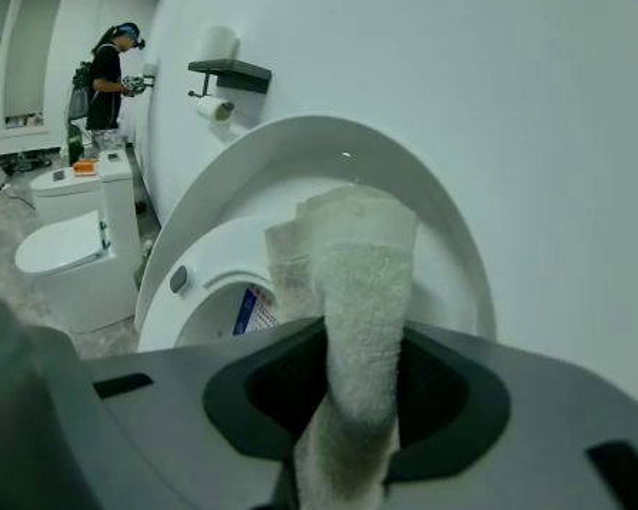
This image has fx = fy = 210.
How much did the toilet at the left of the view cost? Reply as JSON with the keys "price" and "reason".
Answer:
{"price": null, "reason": "The price can't be told from the photo."}
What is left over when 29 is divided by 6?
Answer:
5
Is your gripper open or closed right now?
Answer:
Closed on something
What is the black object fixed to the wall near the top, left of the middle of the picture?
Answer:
It is a small black shelf with a toilet paper holder under it.
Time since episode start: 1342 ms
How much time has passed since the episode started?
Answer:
1342 ms have passed since the episode started.
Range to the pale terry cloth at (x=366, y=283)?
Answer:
3.4 inches
